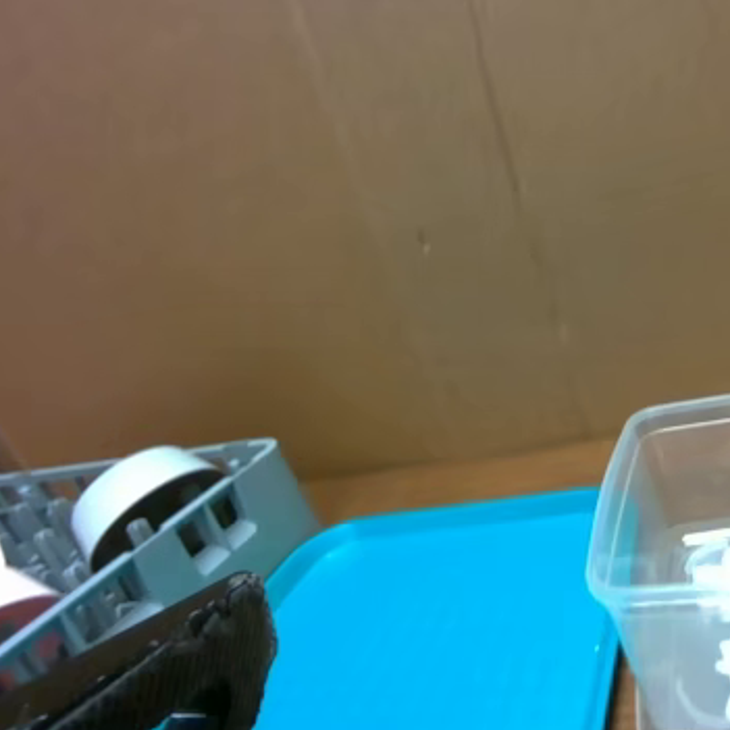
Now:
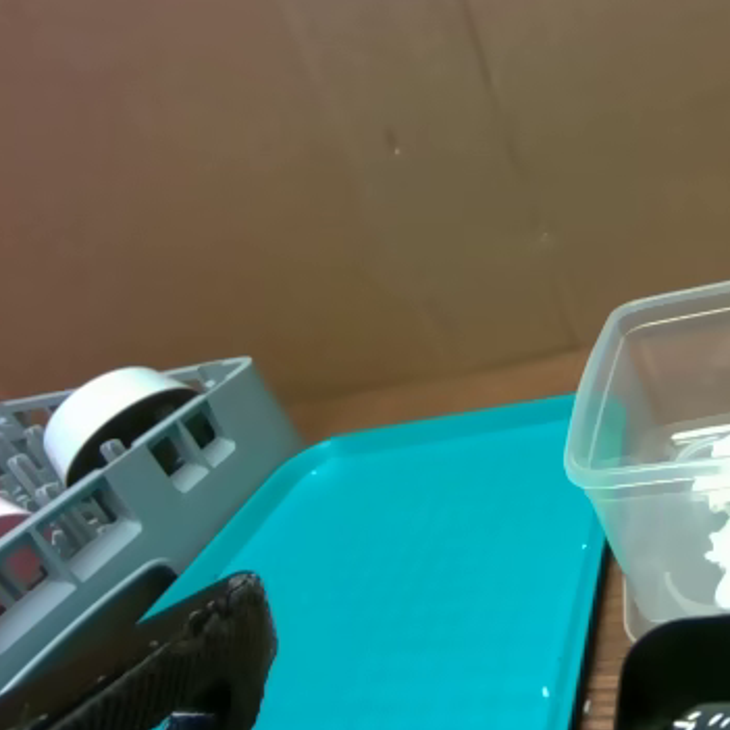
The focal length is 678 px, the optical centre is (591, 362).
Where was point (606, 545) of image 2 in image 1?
[619, 647]
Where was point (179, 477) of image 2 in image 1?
[202, 559]
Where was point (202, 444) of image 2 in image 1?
[225, 525]
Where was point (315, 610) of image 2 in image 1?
[329, 702]
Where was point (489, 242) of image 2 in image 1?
[509, 335]
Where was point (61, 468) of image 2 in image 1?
[86, 546]
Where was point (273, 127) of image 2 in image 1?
[311, 223]
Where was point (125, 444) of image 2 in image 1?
[153, 525]
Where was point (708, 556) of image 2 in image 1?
[718, 666]
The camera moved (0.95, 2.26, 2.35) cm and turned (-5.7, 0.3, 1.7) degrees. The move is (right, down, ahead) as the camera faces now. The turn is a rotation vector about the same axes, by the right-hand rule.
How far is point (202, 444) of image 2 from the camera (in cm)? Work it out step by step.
Match in image 1: (225, 525)
Lens distortion: small
With the camera's turn undone = (225, 525) rotated by (5.7, -0.3, -1.7) degrees = (231, 466)
Disparity in x = 231 - 202 = 29 px
Pixels from centre = 231 - 591 = -360 px
Depth = (focal length * move right - pixels from centre * move ahead) / disparity = (678 * 0.95 - (-360) * 2.35) / 29 = (644.1 - (-846)) / 29 = 1490.1 / 29 = 51.4 cm
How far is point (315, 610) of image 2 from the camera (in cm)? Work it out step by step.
Match in image 1: (329, 702)
Lens distortion: small
With the camera's turn undone = (329, 702) rotated by (5.7, -0.3, -1.7) degrees = (345, 629)
Disparity in x = 345 - 315 = 30 px
Pixels from centre = 345 - 591 = -246 px
Depth = (focal length * move right - pixels from centre * move ahead) / disparity = (678 * 0.95 - (-246) * 2.35) / 30 = (644.1 - (-578.1)) / 30 = 1222.2 / 30 = 40.7 cm
